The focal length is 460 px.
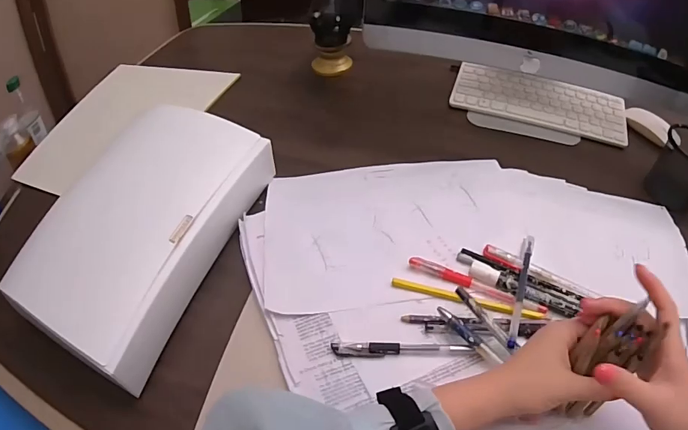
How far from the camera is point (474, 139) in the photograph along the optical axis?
24.26 inches

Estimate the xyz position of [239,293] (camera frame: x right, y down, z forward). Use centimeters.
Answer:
(-11.3, 7.8, 47.4)

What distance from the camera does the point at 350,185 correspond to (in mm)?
563

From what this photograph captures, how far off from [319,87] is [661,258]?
0.56m

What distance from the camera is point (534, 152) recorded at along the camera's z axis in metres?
0.59

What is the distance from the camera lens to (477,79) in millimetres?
688

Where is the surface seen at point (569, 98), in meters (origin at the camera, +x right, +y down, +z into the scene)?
(0.345, -0.194, 0.652)

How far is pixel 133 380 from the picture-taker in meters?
0.39

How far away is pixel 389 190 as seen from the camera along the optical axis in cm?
54.8

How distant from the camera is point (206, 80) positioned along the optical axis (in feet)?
2.34

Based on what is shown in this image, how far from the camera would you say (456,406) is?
0.31 meters

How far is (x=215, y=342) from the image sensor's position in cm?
43.7

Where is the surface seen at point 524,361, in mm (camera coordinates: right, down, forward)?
(133, 111, 314)
